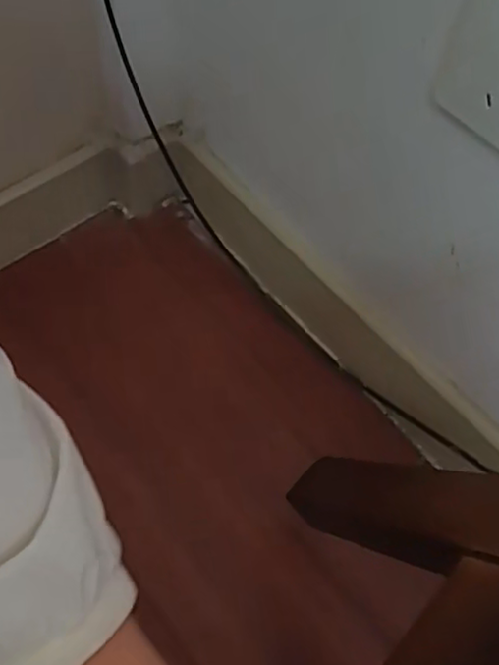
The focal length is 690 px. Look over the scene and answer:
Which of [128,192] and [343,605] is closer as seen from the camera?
[343,605]

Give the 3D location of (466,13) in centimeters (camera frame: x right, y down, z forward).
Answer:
(11.8, -17.6, 38.9)

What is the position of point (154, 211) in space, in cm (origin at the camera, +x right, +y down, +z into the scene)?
(-10.6, -13.3, 75.2)

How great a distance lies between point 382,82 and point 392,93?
0.011 meters

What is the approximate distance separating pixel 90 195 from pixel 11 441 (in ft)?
1.608

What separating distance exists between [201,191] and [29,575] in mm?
470

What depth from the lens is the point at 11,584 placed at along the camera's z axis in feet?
0.868

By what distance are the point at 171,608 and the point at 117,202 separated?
1.366 feet

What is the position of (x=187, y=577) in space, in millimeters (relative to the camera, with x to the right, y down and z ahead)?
(-58, 223, 622)

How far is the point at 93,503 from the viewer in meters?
0.310

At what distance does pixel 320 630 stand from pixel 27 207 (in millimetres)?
475

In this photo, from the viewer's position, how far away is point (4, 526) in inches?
10.66

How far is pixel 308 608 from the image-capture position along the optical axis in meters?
0.591

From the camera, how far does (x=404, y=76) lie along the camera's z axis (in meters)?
0.468

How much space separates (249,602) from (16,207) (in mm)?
429

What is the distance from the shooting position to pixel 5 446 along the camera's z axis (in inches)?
10.64

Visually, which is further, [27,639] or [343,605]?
[343,605]

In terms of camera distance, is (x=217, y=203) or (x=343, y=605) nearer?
(x=343, y=605)

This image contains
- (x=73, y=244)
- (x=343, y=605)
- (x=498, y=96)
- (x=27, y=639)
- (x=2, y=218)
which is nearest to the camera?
(x=27, y=639)

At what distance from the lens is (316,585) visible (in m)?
0.602

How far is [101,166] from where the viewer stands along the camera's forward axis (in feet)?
2.288

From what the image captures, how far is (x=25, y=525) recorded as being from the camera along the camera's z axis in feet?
0.894

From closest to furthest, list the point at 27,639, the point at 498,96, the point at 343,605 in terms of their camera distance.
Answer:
the point at 27,639, the point at 498,96, the point at 343,605
